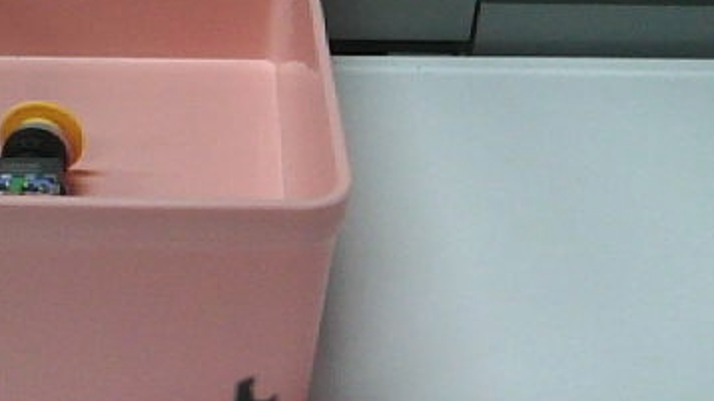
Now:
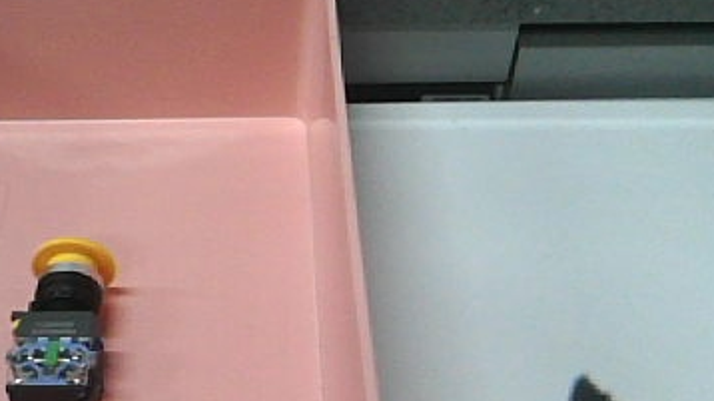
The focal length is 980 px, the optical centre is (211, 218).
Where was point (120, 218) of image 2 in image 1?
[90, 124]
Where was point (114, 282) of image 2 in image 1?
[81, 161]
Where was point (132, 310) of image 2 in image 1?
[99, 185]
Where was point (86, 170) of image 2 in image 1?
[58, 91]
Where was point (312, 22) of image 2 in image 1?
out of view
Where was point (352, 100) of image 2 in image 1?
hidden
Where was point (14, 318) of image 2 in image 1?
out of view
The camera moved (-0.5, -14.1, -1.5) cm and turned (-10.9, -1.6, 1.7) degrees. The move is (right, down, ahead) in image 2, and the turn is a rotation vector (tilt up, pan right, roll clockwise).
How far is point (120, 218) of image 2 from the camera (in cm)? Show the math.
Match in image 1: (90, 124)
Lens distortion: small
Corrected for the turn = (90, 124) rotated by (10.9, 1.6, -1.7) degrees = (108, -66)
Disparity in y = -66 - 218 = -284 px
Pixels from centre = -66 - 218 = -284 px
Depth = (focal length · move down - pixels from centre · move ahead) / disparity = (980 · (-14.1) - (-284) · (-1.5)) / (-284) = (-13818 - 426) / (-284) = -14244 / (-284) = 50.2 cm
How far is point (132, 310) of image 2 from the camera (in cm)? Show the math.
Match in image 1: (99, 185)
Lens distortion: small
Corrected for the turn = (99, 185) rotated by (10.9, 1.6, -1.7) degrees = (121, -2)
Disparity in y = -2 - 310 = -312 px
Pixels from centre = -2 - 218 = -220 px
Depth = (focal length · move down - pixels from centre · move ahead) / disparity = (980 · (-14.1) - (-220) · (-1.5)) / (-312) = (-13818 - 330) / (-312) = -14148 / (-312) = 45.3 cm
